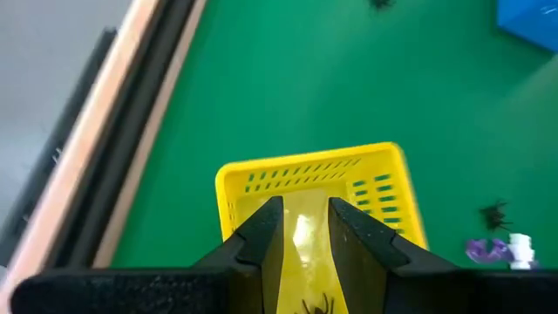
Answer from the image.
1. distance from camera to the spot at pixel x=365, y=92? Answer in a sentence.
The spot at pixel x=365, y=92 sits about 24.1 cm away.
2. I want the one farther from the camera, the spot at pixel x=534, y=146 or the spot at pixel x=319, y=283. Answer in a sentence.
The spot at pixel x=534, y=146 is more distant.
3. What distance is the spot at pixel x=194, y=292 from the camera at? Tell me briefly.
Around 3.5 cm.
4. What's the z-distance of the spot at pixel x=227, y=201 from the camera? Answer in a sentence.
The depth is 14.3 cm.
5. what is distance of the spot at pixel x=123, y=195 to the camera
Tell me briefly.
Close to 18.1 cm.
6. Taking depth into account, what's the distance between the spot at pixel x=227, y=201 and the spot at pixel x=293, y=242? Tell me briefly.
Looks like 7.5 cm.
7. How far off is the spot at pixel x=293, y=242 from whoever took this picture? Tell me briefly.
Close to 19.8 cm.
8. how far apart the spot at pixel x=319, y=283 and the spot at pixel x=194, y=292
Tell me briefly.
~17.9 cm
